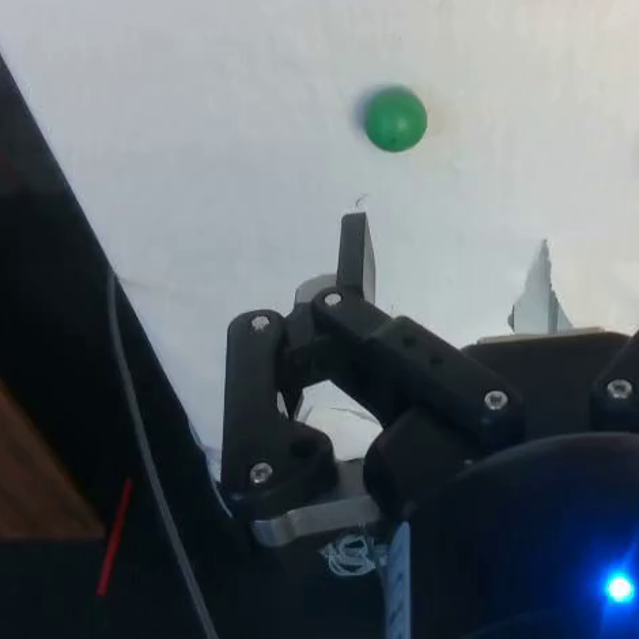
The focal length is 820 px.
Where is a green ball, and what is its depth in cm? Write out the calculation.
Position in the image: (394, 112)
Endpoints: (396, 87), (396, 151)
Size in pixels = 151 - 87 = 64 px
Physical size ≈ 4.2 cm
Depth = focal length * physical size / size in pixels = 820 * 4.2 / 64 = 53.8 cm
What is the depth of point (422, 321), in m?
0.763
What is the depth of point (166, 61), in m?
0.573
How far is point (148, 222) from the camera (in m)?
0.682
